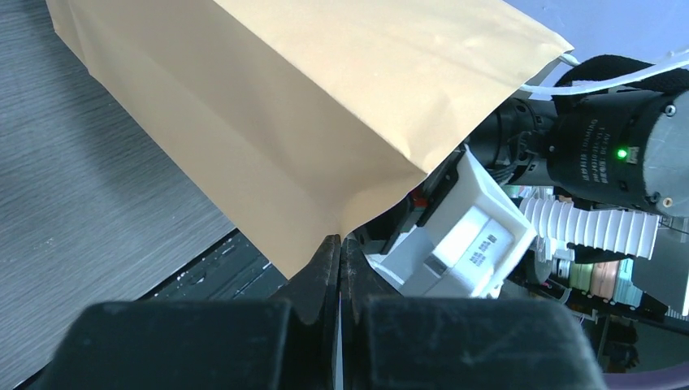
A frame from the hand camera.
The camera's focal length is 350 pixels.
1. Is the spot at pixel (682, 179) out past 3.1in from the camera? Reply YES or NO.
YES
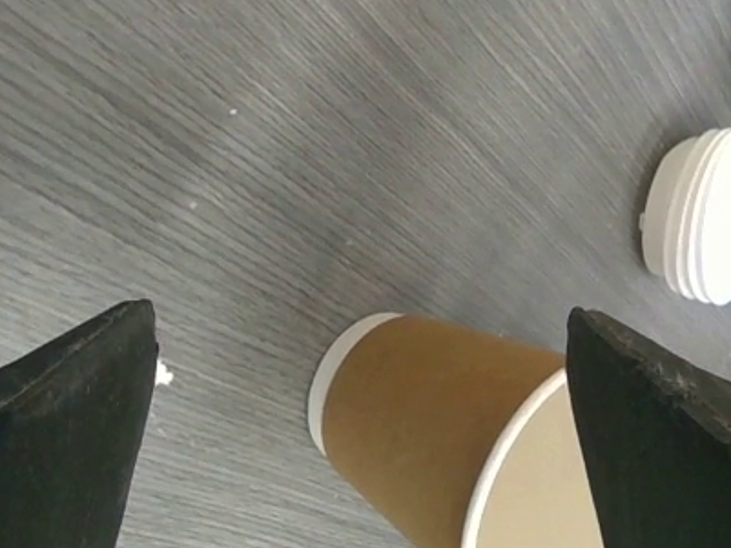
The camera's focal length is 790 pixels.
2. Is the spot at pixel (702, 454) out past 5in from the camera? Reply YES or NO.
NO
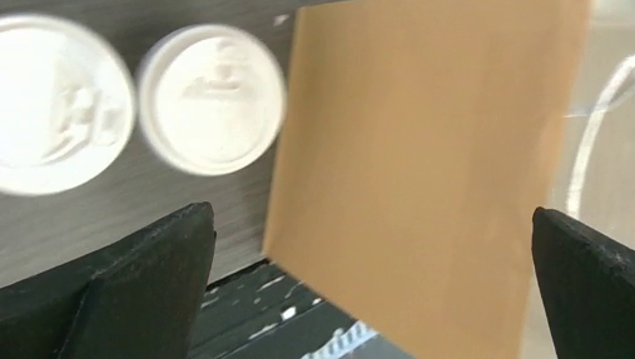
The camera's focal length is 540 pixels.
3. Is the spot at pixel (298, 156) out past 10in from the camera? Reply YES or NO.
YES
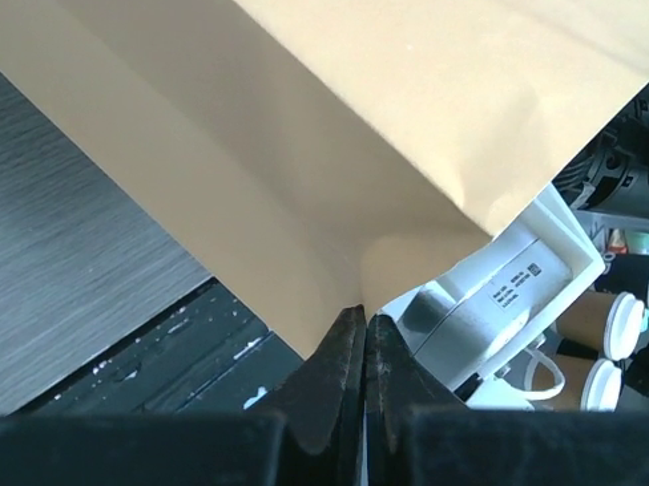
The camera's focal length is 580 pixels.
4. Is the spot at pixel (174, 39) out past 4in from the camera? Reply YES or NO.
YES
